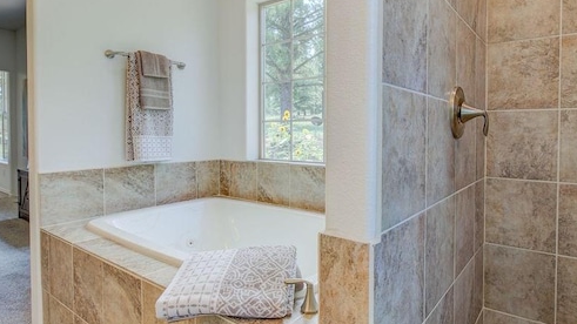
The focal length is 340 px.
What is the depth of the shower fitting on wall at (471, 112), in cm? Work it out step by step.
Endpoints: (459, 86), (459, 139)
True size ≈ 18.5 cm
Size in pixels = 139 − 86 = 53 px
Depth = focal length × true size / size in pixels = 340 × 18.5 / 53 = 118.7 cm
